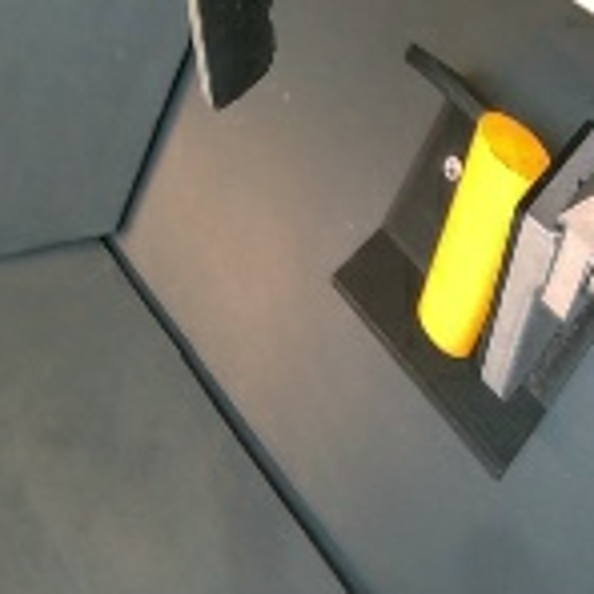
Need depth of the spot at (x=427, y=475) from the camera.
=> 36.3 cm
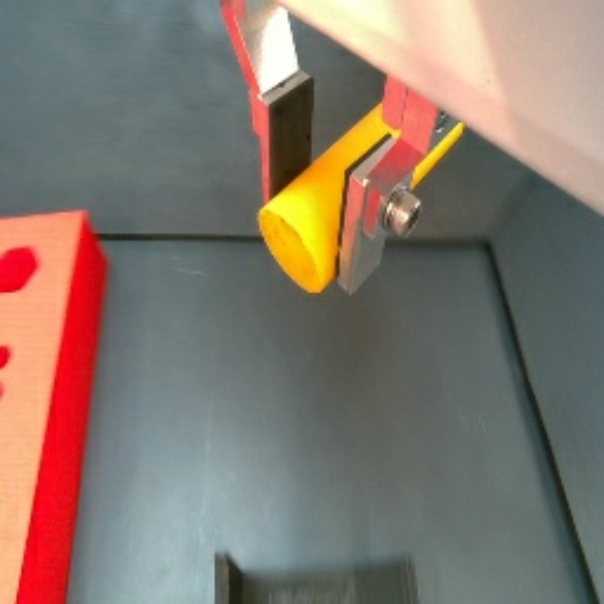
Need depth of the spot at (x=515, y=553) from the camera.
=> 24.3 cm
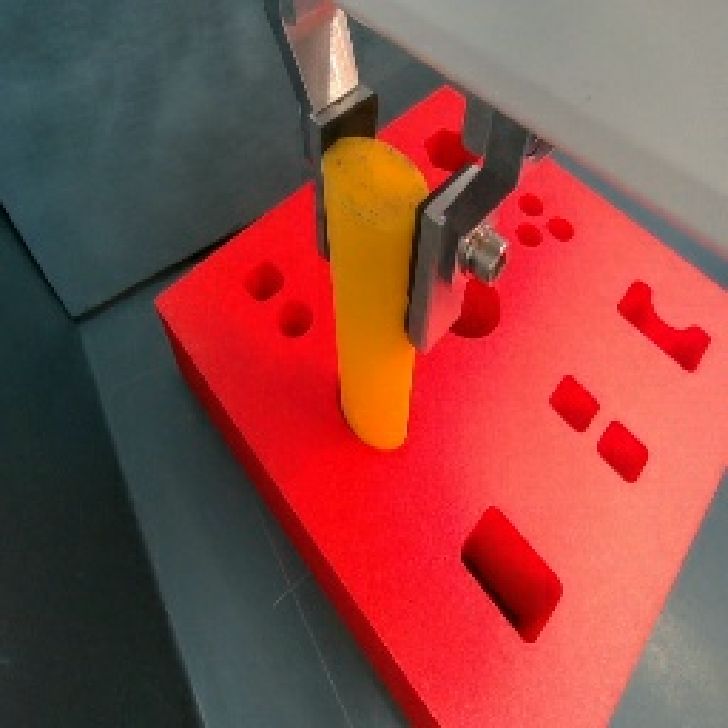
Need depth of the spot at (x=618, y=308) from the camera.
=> 24.5 cm
